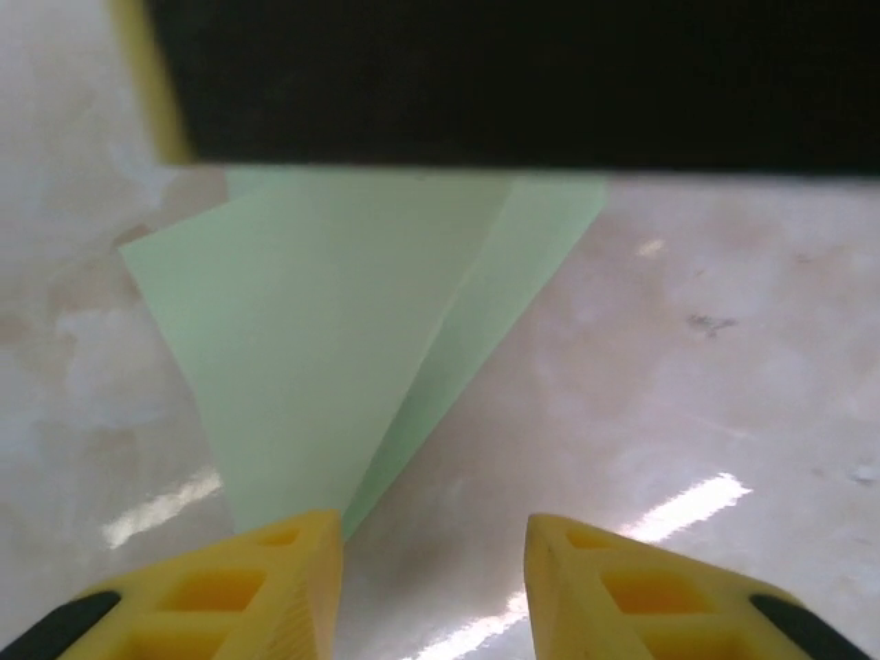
**lateral offset of the paper at (297, 299) from the gripper fingers, in millimeters?**
33 to the left

**In the hand cam, gripper up or down to aim squarely at the paper at (297, 299)?**
up

**How far should I advance the hand so its fingertips are level with the paper at (297, 299), in millimeters? Leave out the unit.**
52

